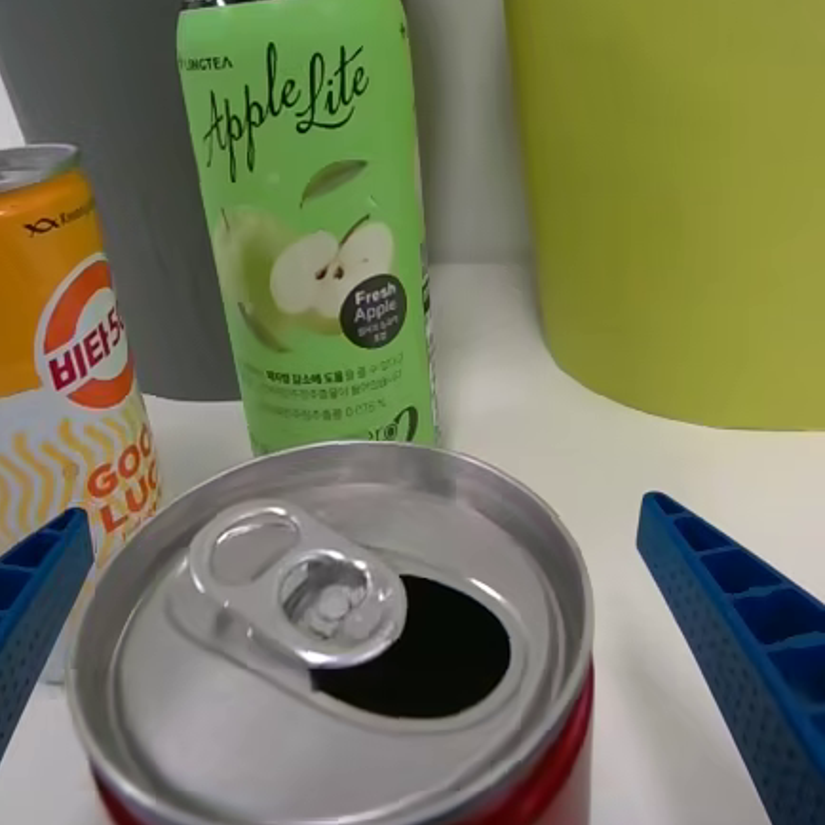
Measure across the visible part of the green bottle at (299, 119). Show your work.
Actual size ≈ 6.0 cm
Edge pixels: (190, 130), (414, 108)
Apparent size = √((414 − 190)² + (130 − 108)²) = 225 px
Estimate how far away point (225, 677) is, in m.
0.07
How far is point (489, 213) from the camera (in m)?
0.44
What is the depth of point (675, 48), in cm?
22.1
